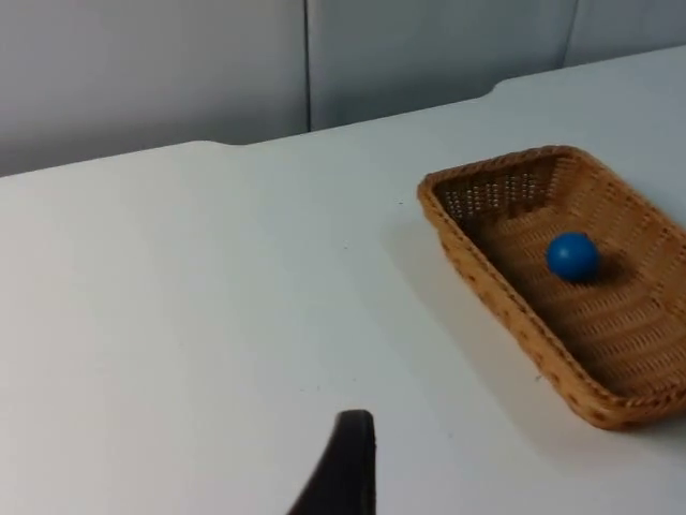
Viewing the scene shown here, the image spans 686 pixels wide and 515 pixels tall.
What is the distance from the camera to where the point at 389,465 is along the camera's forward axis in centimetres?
48.2

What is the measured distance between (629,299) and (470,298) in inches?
5.61

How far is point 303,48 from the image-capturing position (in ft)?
2.678

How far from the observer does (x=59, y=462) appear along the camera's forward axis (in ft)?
1.576

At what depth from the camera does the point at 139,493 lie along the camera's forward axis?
46.4 cm

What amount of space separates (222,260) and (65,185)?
0.224 metres

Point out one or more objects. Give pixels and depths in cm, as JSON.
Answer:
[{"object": "basket", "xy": [504, 312], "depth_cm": 56.1}]

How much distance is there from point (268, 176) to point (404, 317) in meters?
0.260

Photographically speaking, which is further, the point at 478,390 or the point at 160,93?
the point at 160,93

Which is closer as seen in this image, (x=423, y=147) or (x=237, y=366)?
(x=237, y=366)

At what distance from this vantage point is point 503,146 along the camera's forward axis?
807mm

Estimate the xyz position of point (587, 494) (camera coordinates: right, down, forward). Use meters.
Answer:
(0.170, 0.158, 0.467)

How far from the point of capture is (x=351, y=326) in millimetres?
582

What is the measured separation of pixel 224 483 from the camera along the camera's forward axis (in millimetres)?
470

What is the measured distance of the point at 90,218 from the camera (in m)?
0.690

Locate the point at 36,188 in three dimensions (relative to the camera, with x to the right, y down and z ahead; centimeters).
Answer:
(-33.9, -8.9, 72.7)

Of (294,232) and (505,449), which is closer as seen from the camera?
(505,449)

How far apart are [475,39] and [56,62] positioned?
0.532 metres
